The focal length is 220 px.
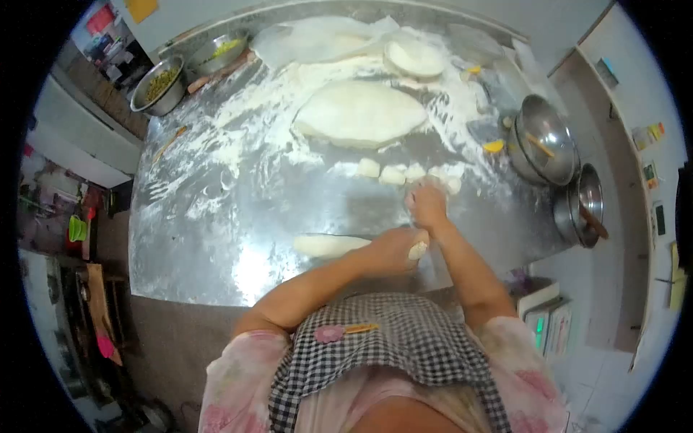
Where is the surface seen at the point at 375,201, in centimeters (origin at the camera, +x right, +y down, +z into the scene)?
(4.9, -4.1, 54.5)

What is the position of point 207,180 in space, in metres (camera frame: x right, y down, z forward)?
(-0.419, -0.108, 0.522)

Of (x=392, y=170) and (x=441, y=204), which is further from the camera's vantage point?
(x=392, y=170)

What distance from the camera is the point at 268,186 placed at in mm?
529

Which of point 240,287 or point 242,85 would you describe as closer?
point 240,287

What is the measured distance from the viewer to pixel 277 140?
552mm

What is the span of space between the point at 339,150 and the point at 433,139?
27.0 centimetres

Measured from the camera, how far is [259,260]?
499 mm

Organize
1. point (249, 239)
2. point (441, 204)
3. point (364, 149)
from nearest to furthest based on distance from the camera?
point (441, 204)
point (249, 239)
point (364, 149)

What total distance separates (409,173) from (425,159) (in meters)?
0.073

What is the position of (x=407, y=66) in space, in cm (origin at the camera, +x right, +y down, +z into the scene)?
(16.5, -47.7, 56.5)

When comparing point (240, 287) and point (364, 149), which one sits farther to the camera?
point (364, 149)

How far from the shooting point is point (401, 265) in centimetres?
35.3

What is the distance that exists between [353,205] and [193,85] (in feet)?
2.644

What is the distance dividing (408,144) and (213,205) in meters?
0.551

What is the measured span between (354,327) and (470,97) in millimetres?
774

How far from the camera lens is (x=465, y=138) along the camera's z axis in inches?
22.91

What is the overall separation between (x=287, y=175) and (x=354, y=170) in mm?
171

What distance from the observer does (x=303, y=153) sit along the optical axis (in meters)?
0.548

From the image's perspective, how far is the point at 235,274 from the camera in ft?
1.603

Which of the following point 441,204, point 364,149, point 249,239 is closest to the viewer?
point 441,204

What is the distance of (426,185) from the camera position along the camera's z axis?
0.469 meters

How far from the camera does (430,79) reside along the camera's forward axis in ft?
2.020
